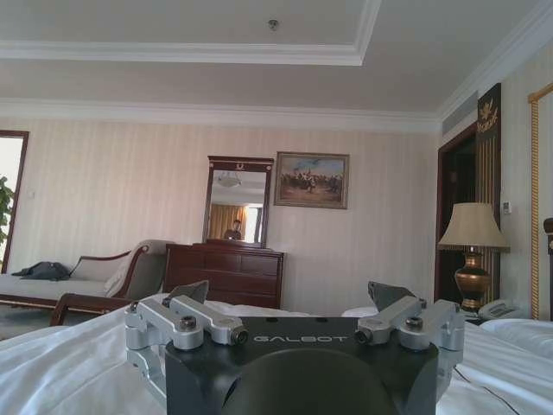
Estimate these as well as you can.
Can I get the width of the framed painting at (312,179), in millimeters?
798 mm wide.
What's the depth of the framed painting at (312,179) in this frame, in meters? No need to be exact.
The camera is 3.79 m from the framed painting at (312,179).
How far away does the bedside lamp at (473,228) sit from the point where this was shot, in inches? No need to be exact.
Estimated at 88 in.
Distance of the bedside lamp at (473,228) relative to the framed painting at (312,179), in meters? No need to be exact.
approx 1.86 m
